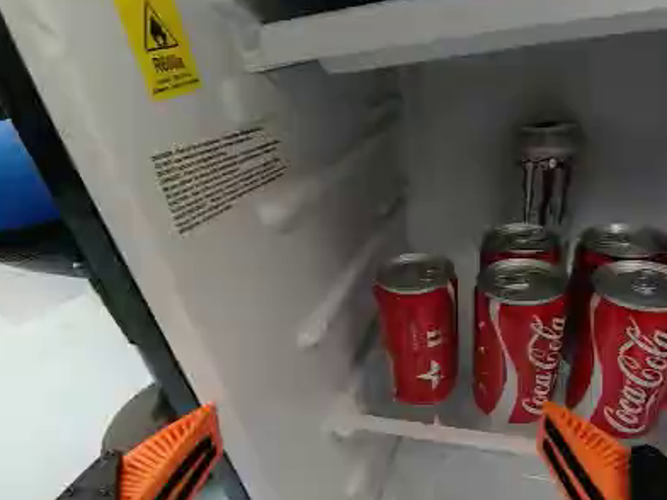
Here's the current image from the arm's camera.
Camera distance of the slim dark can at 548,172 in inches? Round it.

Roughly 14 inches.

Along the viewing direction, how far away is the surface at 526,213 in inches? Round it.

Roughly 15 inches.

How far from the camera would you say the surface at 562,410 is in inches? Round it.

Roughly 6 inches.

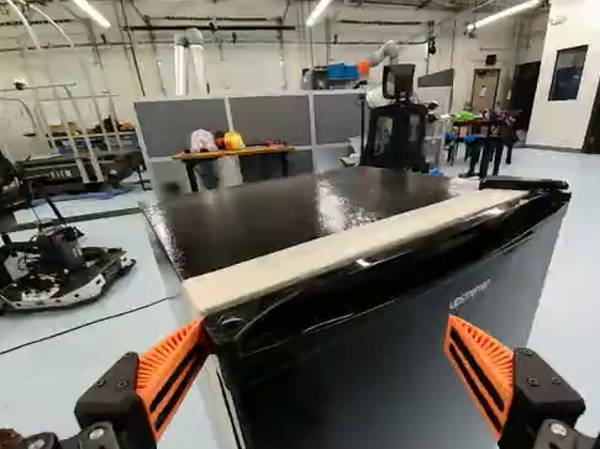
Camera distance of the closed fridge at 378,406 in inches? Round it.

Roughly 9 inches.

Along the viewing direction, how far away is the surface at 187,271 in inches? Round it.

Roughly 9 inches.

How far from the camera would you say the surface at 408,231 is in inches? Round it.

Roughly 10 inches.

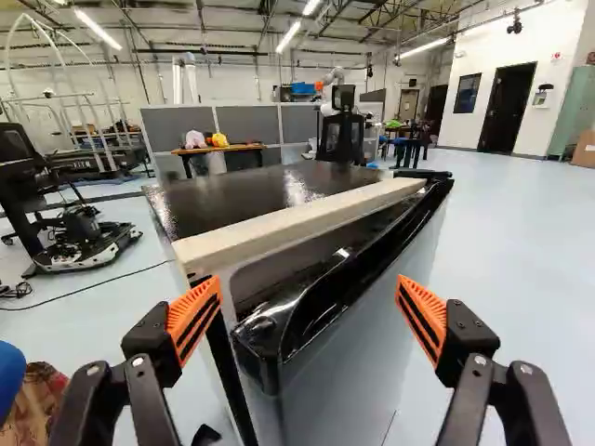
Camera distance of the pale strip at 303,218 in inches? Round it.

Roughly 10 inches.

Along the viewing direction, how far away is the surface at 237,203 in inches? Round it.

Roughly 12 inches.

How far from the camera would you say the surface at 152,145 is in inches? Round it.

Roughly 101 inches.

